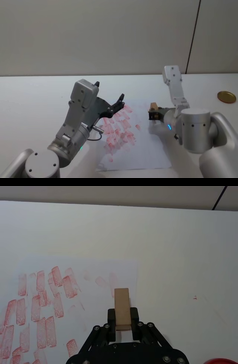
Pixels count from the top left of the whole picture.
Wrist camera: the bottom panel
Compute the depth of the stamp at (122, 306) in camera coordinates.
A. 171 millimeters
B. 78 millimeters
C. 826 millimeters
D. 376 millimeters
A

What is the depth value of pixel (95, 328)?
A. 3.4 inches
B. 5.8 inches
B

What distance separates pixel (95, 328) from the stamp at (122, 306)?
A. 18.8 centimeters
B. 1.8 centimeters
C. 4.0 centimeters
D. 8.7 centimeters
C

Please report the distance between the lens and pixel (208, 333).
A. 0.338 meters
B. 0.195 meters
B

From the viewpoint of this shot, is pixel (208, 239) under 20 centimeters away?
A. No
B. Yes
A

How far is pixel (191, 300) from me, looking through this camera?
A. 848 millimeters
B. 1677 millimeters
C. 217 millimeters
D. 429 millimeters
C

